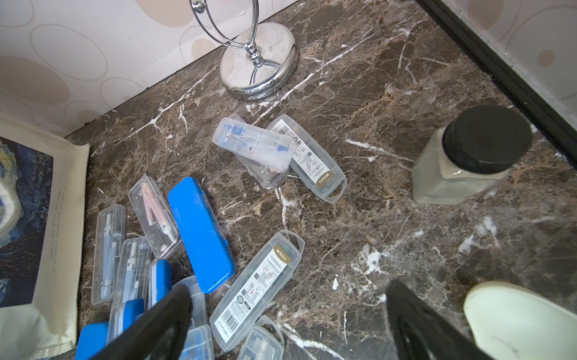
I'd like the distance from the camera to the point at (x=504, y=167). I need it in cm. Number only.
12.6

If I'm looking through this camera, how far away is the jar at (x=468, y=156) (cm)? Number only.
13.0

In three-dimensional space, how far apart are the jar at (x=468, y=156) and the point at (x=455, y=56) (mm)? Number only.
213

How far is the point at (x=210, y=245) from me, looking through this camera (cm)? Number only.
26.2

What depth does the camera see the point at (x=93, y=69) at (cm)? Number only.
42.7

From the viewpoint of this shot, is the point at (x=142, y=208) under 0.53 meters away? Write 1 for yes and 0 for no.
1

